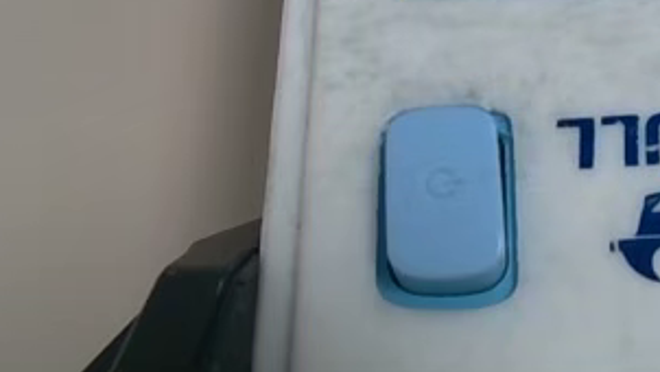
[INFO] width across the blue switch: 0.012 m
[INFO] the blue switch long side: 0.018 m
